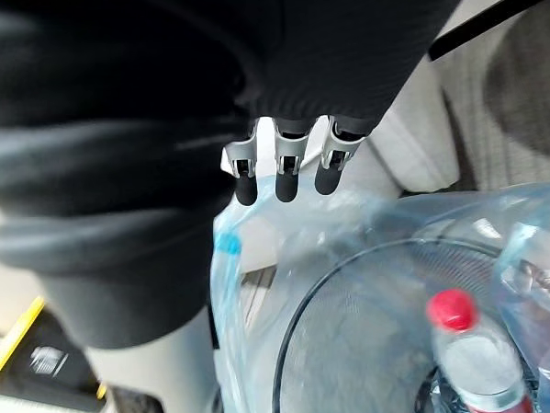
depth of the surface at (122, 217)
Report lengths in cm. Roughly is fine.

The surface at (122, 217) sits about 5 centimeters away.

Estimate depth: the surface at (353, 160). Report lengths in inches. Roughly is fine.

14 inches or so.

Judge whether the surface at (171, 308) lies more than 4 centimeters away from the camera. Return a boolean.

True

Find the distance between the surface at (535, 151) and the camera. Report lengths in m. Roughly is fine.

Looks like 0.42 meters.

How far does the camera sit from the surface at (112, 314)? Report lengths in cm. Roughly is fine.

About 6 centimeters.

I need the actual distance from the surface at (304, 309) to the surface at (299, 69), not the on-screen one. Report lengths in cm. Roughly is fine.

Roughly 25 centimeters.

